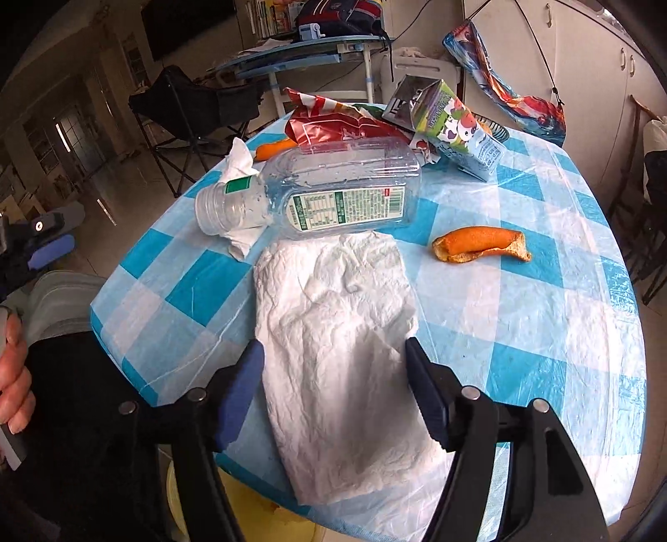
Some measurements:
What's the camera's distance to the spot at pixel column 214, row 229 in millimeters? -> 176 mm
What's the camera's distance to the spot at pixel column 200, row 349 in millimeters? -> 139 mm
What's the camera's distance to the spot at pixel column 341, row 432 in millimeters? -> 99 mm
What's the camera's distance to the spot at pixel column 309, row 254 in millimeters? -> 166 mm
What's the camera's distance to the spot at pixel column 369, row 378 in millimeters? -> 110 mm
